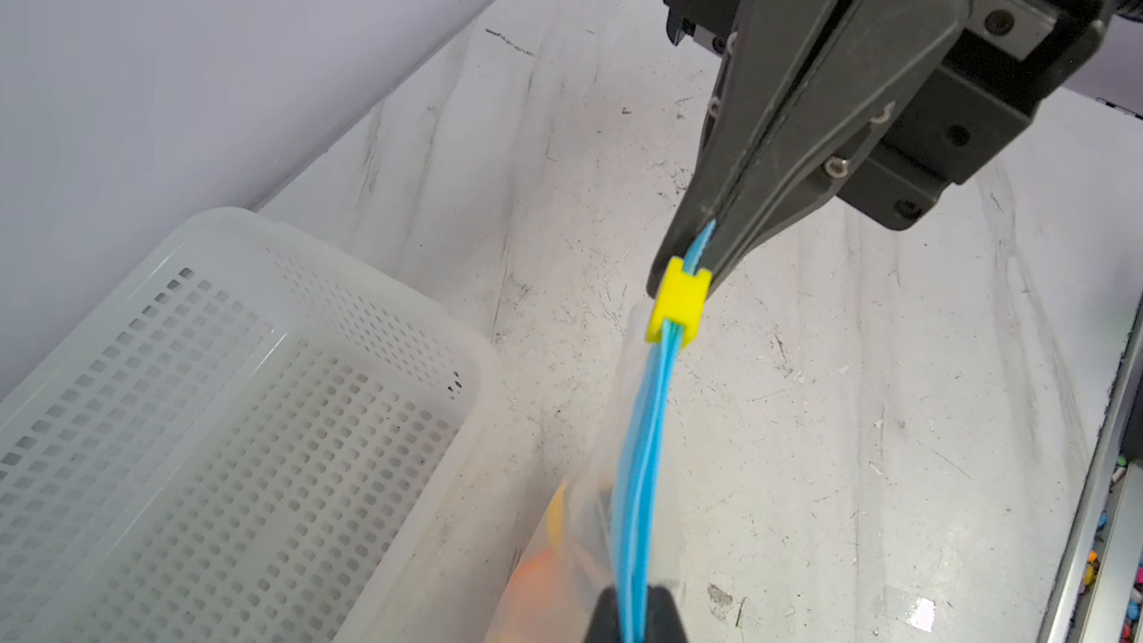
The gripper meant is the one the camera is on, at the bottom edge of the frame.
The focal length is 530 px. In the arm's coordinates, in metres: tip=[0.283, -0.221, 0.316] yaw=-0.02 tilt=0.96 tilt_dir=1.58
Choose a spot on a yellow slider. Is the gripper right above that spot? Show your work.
Yellow slider: at (679, 300)
Spot straight below the gripper: (653, 625)
Offset right in the image ≈ 0.009 m
Offset up in the image ≈ 0.051 m
Image right, in the arm's axes = (cos(yaw), sin(yaw)) = (cos(-0.02), sin(-0.02)) = (1.000, -0.020)
Image up, in the arm's axes = (-sin(yaw), cos(yaw)) = (0.020, 1.000)
Move = offset right · image right + offset up · image up = 0.009 · (1.000, -0.020) + 0.051 · (0.020, 1.000) = (0.010, 0.051) m
Target = tip + move = (0.283, -0.221) + (0.010, 0.051) = (0.293, -0.170) m
Distance to move = √(0.010² + 0.051²) = 0.052 m
Lined up (within 0.02 m)? 0.052 ≥ 0.02, so no
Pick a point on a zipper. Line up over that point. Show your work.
Zipper: at (639, 444)
Spot straight below the gripper: (653, 625)
Offset right in the image ≈ 0.001 m
Offset up in the image ≈ 0.027 m
Image right, in the arm's axes = (cos(yaw), sin(yaw)) = (cos(-0.02), sin(-0.02)) = (1.000, -0.020)
Image up, in the arm's axes = (-sin(yaw), cos(yaw)) = (0.020, 1.000)
Move = offset right · image right + offset up · image up = 0.001 · (1.000, -0.020) + 0.027 · (0.020, 1.000) = (0.002, 0.027) m
Target = tip + move = (0.283, -0.221) + (0.002, 0.027) = (0.285, -0.194) m
Distance to move = √(0.002² + 0.027²) = 0.027 m
Lined up already (within 0.02 m)? 0.027 ≥ 0.02, so no
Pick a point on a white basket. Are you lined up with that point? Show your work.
White basket: at (147, 428)
Spot straight below the gripper: (653, 625)
Offset right in the image ≈ -0.357 m
Offset up in the image ≈ 0.117 m
Image right, in the arm's axes = (cos(yaw), sin(yaw)) = (cos(-0.02), sin(-0.02)) = (1.000, -0.020)
Image up, in the arm's axes = (-sin(yaw), cos(yaw)) = (0.020, 1.000)
Move = offset right · image right + offset up · image up = -0.357 · (1.000, -0.020) + 0.117 · (0.020, 1.000) = (-0.355, 0.124) m
Target = tip + move = (0.283, -0.221) + (-0.355, 0.124) = (-0.072, -0.097) m
Distance to move = √((-0.355)² + 0.124²) = 0.376 m
Lined up (within 0.02 m)? 0.376 ≥ 0.02, so no
